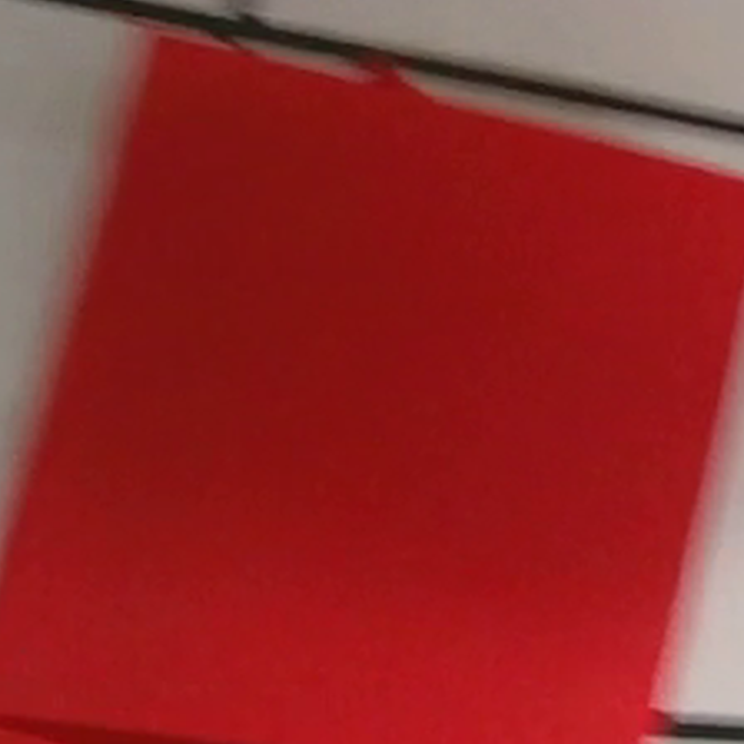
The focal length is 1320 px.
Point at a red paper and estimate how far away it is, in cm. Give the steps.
Position in the image: (303, 695)
Edge pixels: (3, 552), (650, 714)
Size in the image = √((650 - 3)² + (714 - 552)²) = 667 px
Actual size ≈ 9.2 cm
Distance from the camera = focal length × actual size / size in the image = 1320 × 9.2 / 667 = 18.2 cm
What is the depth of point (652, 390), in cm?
19.2
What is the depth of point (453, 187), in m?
0.193
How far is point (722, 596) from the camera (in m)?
0.210
